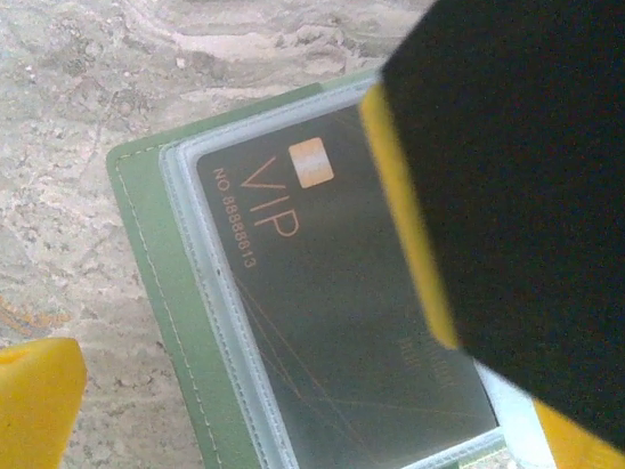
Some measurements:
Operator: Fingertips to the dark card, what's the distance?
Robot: around 24 mm
